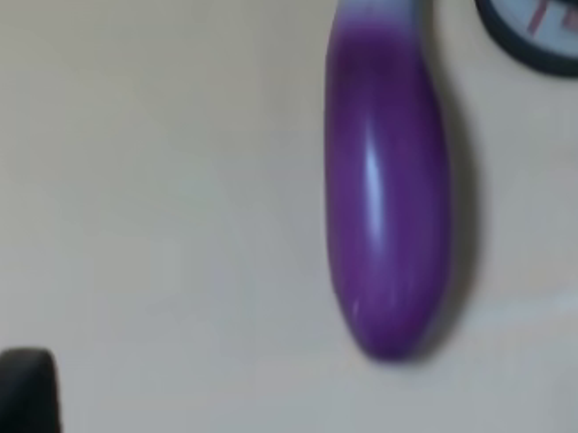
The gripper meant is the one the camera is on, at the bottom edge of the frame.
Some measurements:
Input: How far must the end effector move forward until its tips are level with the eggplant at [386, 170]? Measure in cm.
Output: 25.9
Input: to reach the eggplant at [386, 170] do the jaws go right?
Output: yes
